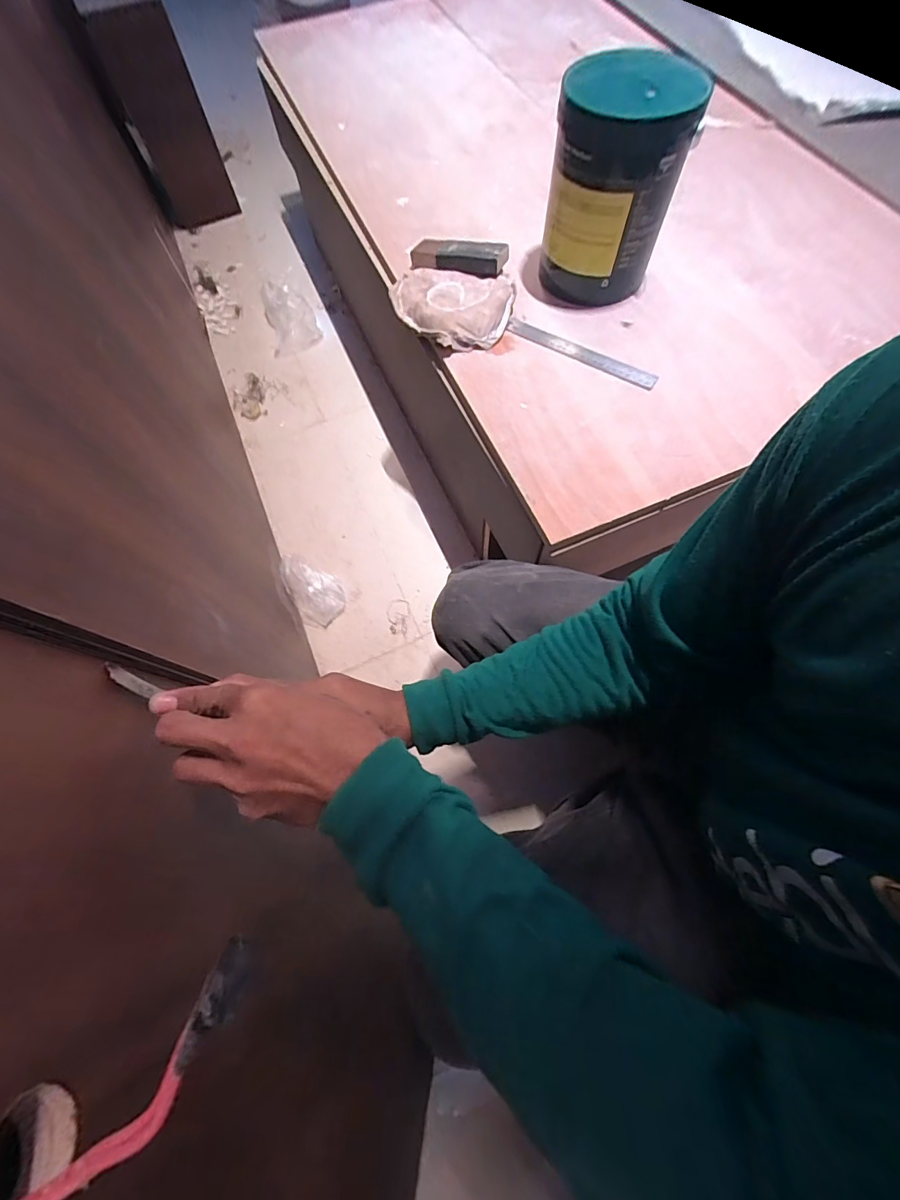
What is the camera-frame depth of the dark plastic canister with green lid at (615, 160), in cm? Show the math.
Opposite edges: (649, 48), (568, 304)
Real size across the line of sight ≈ 35.1 cm
Apparent size = √((649 − 568)² + (304 − 48)²) = 269 px
Focal length ≈ 430 px
Depth = focal length × real size / apparent size = 430 × 35.1 / 269 = 56.1 cm
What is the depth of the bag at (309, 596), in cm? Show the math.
Opposite edges: (280, 572), (346, 606)
Real size across the line of sight ≈ 14.7 cm
Apparent size = √((346 − 280)² + (606 − 572)²) = 74 px
Depth = focal length × real size / apparent size = 430 × 14.7 / 74 = 85.4 cm
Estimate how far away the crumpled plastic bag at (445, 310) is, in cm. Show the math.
Opposite edges: (389, 297), (513, 307)
Real size across the line of sight ≈ 19.2 cm
Apparent size = √((513 − 389)² + (307 − 297)²) = 124 px
Depth = focal length × real size / apparent size = 430 × 19.2 / 124 = 66.6 cm
